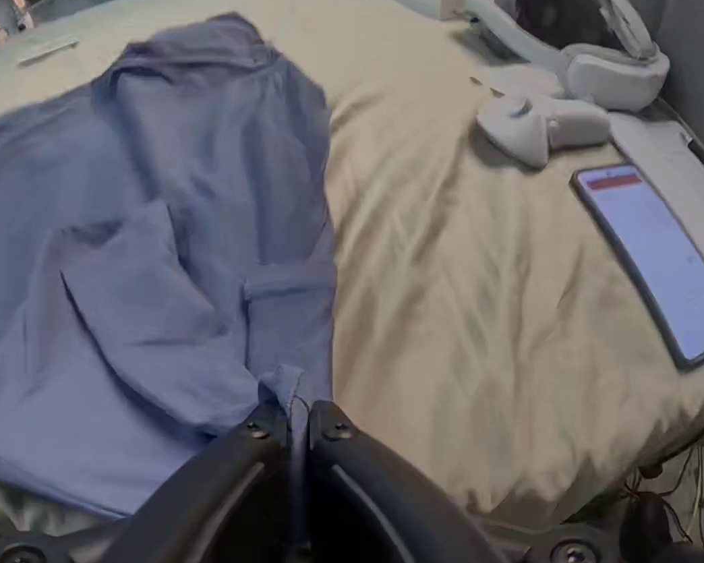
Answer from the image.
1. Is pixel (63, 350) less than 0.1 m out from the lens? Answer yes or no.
No
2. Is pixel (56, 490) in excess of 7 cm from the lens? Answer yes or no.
Yes
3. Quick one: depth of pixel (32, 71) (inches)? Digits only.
16.8
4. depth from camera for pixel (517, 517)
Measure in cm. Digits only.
15.2
